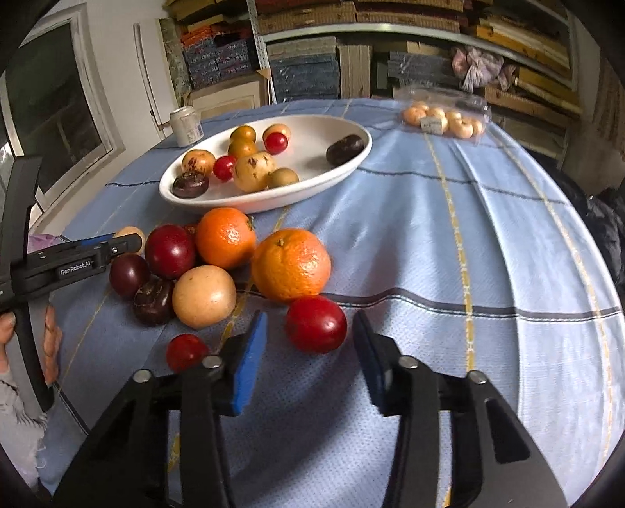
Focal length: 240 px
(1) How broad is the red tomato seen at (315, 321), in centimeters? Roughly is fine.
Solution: 3
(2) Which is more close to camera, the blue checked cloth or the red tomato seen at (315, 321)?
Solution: red tomato
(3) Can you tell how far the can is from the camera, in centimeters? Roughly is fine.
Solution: 40
